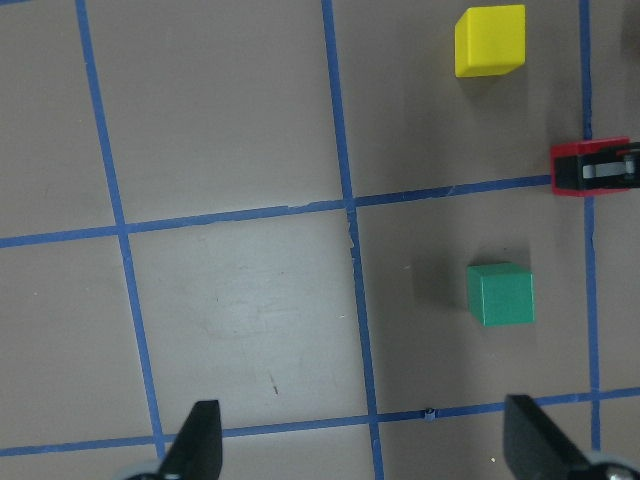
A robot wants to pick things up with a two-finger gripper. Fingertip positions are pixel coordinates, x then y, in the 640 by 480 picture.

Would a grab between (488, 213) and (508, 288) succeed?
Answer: No

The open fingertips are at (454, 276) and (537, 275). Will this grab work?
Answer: Yes

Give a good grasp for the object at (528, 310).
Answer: [[453, 296], [538, 282]]

